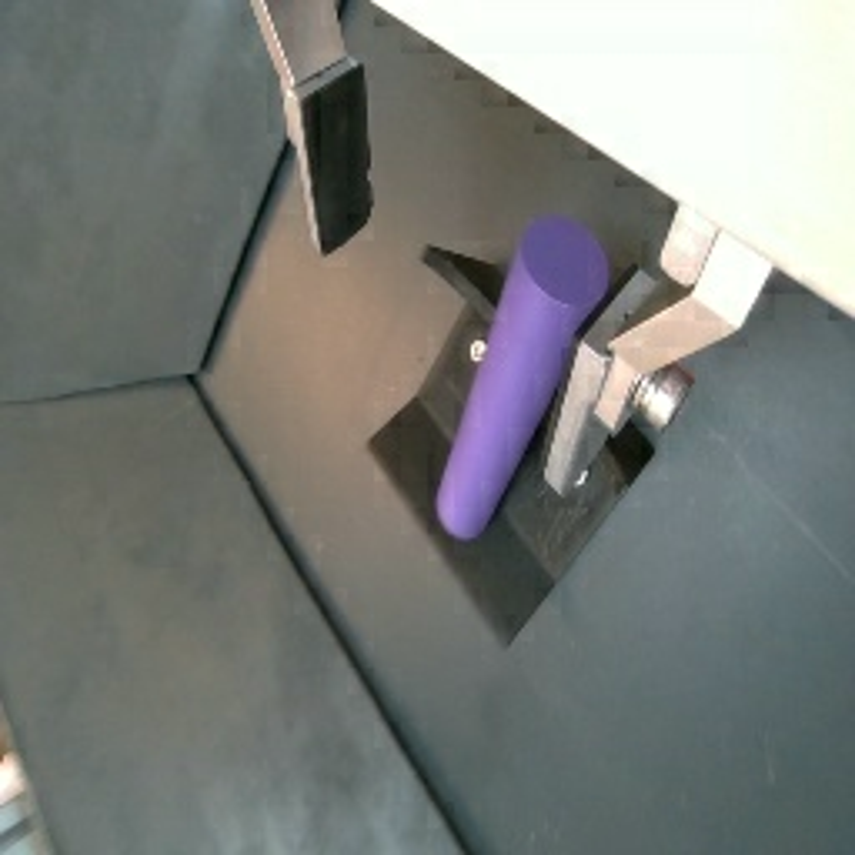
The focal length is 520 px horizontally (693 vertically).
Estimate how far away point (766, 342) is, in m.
0.239
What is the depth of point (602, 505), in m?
0.277
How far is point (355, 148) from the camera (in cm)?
15.2
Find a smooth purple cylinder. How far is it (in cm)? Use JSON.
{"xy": [559, 272], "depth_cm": 17.6}
